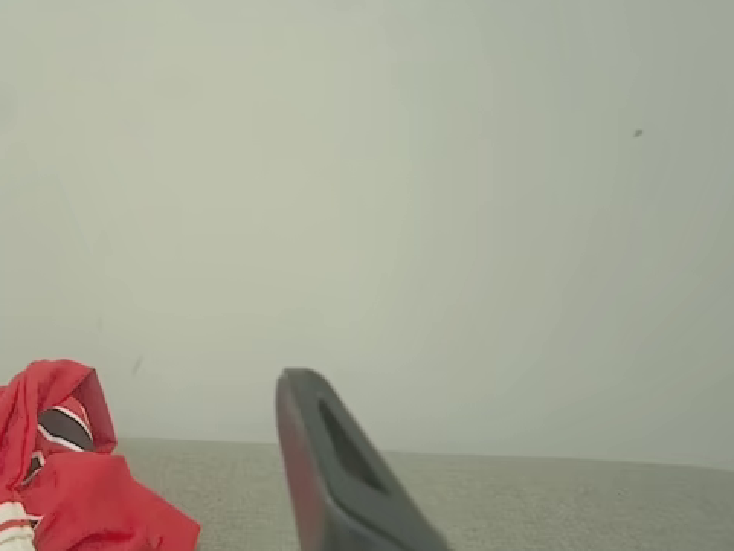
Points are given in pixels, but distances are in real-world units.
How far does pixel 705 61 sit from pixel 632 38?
5.7cm

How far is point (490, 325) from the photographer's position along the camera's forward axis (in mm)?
671

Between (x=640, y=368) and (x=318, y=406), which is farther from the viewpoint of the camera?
(x=640, y=368)

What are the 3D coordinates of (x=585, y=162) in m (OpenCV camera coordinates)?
(0.160, -0.084, 0.655)

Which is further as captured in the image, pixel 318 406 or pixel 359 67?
pixel 359 67

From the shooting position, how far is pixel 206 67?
607mm

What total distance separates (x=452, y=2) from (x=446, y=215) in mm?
158

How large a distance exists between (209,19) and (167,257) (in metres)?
0.190

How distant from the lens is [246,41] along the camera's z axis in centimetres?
60.8

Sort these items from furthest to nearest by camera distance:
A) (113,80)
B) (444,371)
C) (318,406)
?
(444,371)
(113,80)
(318,406)

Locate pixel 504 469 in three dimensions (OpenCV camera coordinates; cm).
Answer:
(8.8, 12.7, 51.5)

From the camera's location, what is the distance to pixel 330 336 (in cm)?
65.9

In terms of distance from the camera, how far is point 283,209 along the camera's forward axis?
63.4 cm

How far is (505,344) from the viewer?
2.216 feet

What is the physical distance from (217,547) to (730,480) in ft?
1.197

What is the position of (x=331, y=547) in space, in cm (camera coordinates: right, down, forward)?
(-0.4, 3.1, 8.5)

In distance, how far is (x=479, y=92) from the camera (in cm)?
63.6

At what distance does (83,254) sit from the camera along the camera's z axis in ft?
2.037

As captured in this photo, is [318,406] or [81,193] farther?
[81,193]

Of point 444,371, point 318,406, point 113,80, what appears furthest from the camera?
point 444,371

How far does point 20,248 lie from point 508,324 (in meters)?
0.421

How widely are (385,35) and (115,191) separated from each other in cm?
24.3

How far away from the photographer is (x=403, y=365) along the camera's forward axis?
26.37 inches
